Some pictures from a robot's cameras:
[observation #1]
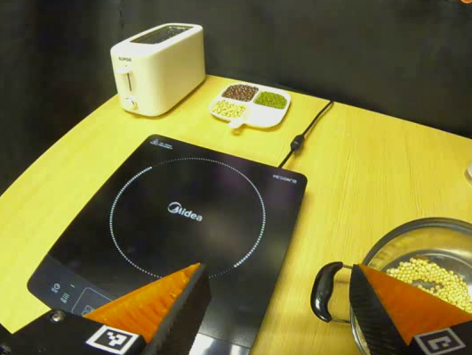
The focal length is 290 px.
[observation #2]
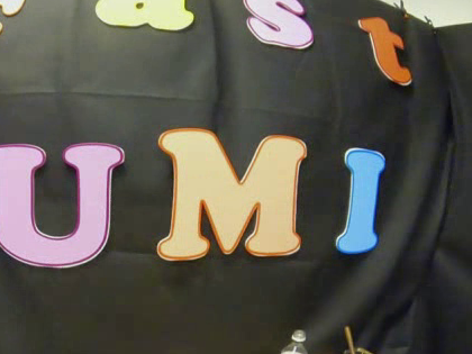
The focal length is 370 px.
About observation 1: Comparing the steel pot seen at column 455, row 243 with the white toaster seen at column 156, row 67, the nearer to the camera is the steel pot.
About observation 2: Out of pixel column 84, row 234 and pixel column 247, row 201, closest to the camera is pixel column 84, row 234.
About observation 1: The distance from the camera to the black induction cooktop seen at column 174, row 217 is 34.7 centimetres.
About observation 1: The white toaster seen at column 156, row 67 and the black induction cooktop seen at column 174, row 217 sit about 31.6 centimetres from each other.
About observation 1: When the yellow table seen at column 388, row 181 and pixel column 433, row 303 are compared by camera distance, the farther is the yellow table seen at column 388, row 181.
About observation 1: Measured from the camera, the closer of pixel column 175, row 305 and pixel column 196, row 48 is pixel column 175, row 305.
